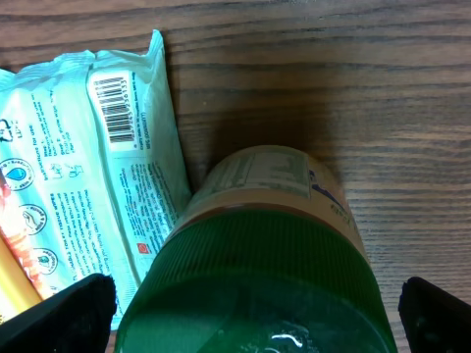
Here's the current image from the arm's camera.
Out of the green-lidded jar and the barcode, the TCP is closer to the green-lidded jar.
The left/right gap between the gripper fingers and the teal plastic packet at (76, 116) measures 7.0cm to the left.
In the eye-in-hand camera, the up/down gap between the gripper's aim and the teal plastic packet is 4.2cm up.
Along the tool axis, the teal plastic packet sits beyond the tool tip by 4.6cm.
